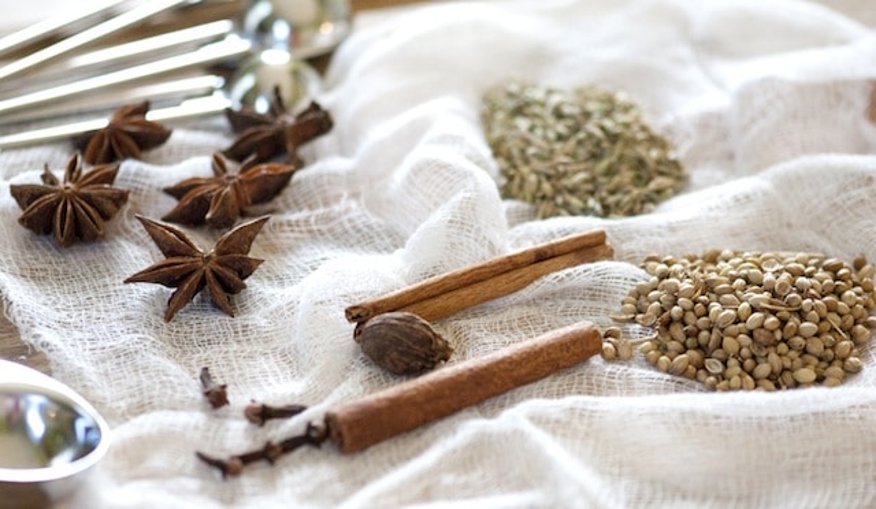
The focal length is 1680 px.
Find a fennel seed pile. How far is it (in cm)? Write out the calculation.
Pixel: (578, 151)
Opposite edges: (482, 118), (682, 186)
Span in pixels = sqrt((682 - 482)^2 + (186 - 118)^2) = 211 px
Actual span: about 6.9 cm
Depth = focal length * actual span / span in pixels = 1680 * 6.9 / 211 = 54.9 cm
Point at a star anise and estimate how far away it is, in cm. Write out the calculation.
Pixel: (200, 264)
Opposite edges: (125, 279), (263, 260)
Span in pixels = sqrt((263 - 125)^2 + (279 - 260)^2) = 139 px
Actual span: about 3.9 cm
Depth = focal length * actual span / span in pixels = 1680 * 3.9 / 139 = 47.1 cm
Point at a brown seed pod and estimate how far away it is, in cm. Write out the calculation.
Pixel: (401, 342)
Opposite edges: (355, 331), (449, 355)
Span in pixels = sqrt((449 - 355)^2 + (355 - 331)^2) = 97 px
Actual span: about 2.6 cm
Depth = focal length * actual span / span in pixels = 1680 * 2.6 / 97 = 45.0 cm
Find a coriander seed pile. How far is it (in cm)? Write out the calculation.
Pixel: (754, 316)
Opposite edges: (615, 316), (875, 319)
Span in pixels = sqrt((875 - 615)^2 + (319 - 316)^2) = 260 px
Actual span: about 7.2 cm
Depth = focal length * actual span / span in pixels = 1680 * 7.2 / 260 = 46.5 cm
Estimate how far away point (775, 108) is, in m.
0.55
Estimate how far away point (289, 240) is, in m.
0.51
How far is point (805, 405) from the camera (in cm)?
42.9
